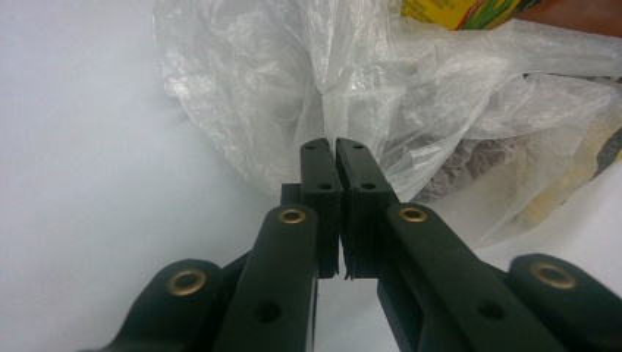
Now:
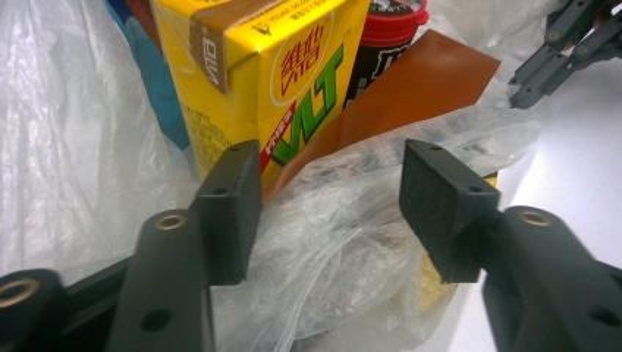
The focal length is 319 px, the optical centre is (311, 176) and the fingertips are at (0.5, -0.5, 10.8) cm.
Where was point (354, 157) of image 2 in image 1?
[539, 42]
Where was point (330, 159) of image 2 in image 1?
[529, 38]
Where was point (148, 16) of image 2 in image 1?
out of view
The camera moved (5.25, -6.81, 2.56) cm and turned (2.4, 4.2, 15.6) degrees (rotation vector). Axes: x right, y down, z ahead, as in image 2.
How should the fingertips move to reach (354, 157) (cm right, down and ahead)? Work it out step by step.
Same point in image 1: (539, 42)
Lens distortion: small
Without the rotation = (539, 42) rotated by (-2.4, -4.2, -15.6) degrees = (463, 13)
Parallax in y = 13 − 157 = -144 px
Pixels from centre = 13 − 176 = -163 px
Depth = (focal length × move down − pixels from centre × move ahead) / parallax = (319 × (-6.81) − (-163) × 2.56) / (-144) = (-2172.39 − (-417.28)) / (-144) = -1755.11 / (-144) = 12.2 cm
Right of the camera = (x − centre x) × depth / focal length = (354 − 311) × 12.2 / 319 = 1.6 cm
Down from the camera = (y − centre y) × depth / focal length = (157 − 176) × 12.2 / 319 = -0.7 cm
Offset = (right, down, depth) − fingertips = (1.6, -0.7, 12.2) − (0.5, -0.5, 10.8) = (1.1, -0.2, 1.4) cm
Between the fingers? maybe
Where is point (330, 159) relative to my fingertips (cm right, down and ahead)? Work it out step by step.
Same point in image 1: (529, 38)
Lens distortion: small
Without the rotation = (529, 38) rotated by (-2.4, -4.2, -15.6) degrees = (453, 12)
Parallax in y = 12 − 159 = -147 px
Pixels from centre = 12 − 176 = -164 px
Depth = (focal length × move down − pixels from centre × move ahead) / parallax = (319 × (-6.81) − (-164) × 2.56) / (-147) = (-2172.39 − (-419.84)) / (-147) = -1752.55 / (-147) = 11.9 cm
Right of the camera = (x − centre x) × depth / focal length = (330 − 311) × 11.9 / 319 = 0.7 cm
Down from the camera = (y − centre y) × depth / focal length = (159 − 176) × 11.9 / 319 = -0.6 cm
Offset = (right, down, depth) − fingertips = (0.7, -0.6, 11.9) − (0.5, -0.5, 10.8) = (0.2, -0.1, 1.1) cm
Between the fingers? maybe
